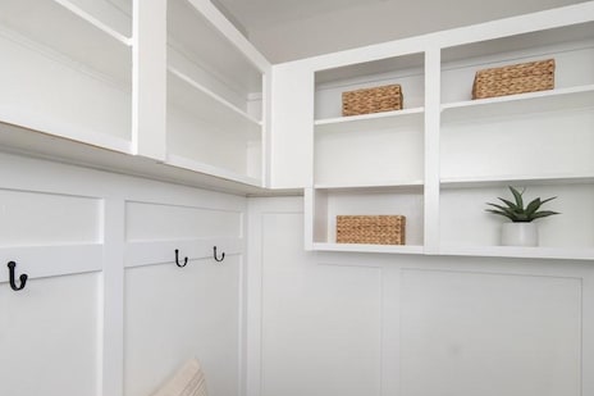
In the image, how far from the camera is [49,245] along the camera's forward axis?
3.51ft

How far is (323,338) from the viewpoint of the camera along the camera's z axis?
2148 mm

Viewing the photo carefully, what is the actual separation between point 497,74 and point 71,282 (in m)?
1.90

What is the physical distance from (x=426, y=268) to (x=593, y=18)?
120 centimetres

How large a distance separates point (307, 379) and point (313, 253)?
29.7 inches

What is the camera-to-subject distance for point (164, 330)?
1.58 metres

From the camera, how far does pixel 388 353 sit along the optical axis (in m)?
2.01

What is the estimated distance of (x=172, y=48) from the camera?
1.68 meters

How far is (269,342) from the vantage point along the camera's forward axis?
2257 millimetres

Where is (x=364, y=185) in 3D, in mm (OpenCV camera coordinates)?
(317, -57, 1863)

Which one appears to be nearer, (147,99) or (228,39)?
(147,99)

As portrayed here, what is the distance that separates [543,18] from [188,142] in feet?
5.20

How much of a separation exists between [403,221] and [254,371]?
1306mm

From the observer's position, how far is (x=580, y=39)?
1848mm

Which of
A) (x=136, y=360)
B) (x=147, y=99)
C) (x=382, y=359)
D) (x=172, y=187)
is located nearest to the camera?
(x=147, y=99)

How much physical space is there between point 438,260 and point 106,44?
68.9 inches

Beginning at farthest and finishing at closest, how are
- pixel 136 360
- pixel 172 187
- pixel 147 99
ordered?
pixel 172 187 > pixel 136 360 > pixel 147 99

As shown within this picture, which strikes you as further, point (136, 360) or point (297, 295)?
point (297, 295)

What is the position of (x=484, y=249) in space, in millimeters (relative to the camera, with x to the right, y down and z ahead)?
(796, 226, 1688)

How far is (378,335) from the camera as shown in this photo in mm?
2042

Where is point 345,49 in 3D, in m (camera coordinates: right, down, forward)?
(0.26, -0.85, 2.26)

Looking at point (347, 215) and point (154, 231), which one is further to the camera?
point (347, 215)

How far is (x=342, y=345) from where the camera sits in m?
2.11
